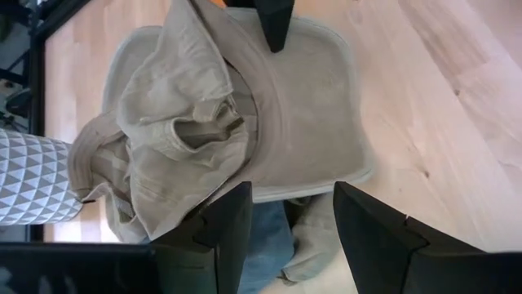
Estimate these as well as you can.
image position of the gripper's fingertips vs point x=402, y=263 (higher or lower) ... higher
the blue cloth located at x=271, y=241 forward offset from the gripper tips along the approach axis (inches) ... 3.8
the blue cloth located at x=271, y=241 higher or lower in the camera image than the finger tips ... lower
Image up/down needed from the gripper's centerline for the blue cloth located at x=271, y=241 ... down
